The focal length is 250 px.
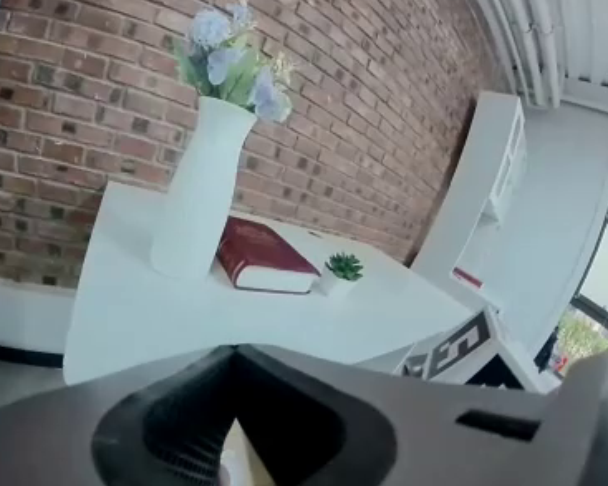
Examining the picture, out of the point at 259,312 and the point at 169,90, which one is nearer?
the point at 259,312

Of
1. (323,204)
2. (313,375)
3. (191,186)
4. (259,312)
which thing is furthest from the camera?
(323,204)

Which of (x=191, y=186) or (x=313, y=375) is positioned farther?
(x=191, y=186)

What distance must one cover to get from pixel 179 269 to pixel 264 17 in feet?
2.492

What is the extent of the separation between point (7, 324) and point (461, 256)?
219.3cm

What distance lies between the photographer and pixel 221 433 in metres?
0.093

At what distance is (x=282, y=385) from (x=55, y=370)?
1106 millimetres

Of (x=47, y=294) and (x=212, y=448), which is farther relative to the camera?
(x=47, y=294)

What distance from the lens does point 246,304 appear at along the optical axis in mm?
342

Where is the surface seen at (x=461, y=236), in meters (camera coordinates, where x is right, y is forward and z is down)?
(0.971, 1.520, -0.028)

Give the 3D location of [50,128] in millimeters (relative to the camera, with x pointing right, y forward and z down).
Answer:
(-604, 371, -284)

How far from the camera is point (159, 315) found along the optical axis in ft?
0.768

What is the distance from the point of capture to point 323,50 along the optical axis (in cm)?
74.4

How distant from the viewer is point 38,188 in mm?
406

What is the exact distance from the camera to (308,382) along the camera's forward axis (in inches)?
3.15

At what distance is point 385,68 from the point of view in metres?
0.942

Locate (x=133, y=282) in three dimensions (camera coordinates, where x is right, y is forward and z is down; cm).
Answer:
(-20.0, 25.2, 5.2)

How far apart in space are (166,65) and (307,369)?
2.390 feet

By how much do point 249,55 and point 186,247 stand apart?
0.809ft

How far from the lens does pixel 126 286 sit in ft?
0.790

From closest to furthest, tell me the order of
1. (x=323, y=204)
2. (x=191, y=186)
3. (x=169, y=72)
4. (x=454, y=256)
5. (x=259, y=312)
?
(x=191, y=186), (x=259, y=312), (x=169, y=72), (x=323, y=204), (x=454, y=256)

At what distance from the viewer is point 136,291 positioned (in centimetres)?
24.5

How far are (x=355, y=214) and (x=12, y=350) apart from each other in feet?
5.014
